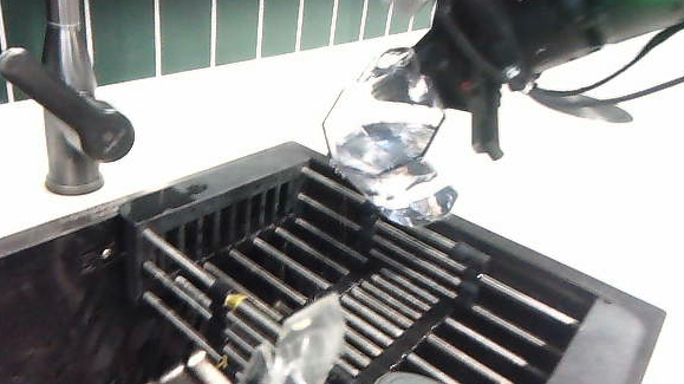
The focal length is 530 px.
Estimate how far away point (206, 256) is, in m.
0.507
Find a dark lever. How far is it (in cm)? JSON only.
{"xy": [104, 130], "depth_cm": 39.7}
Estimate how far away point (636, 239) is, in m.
0.518
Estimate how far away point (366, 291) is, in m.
0.503
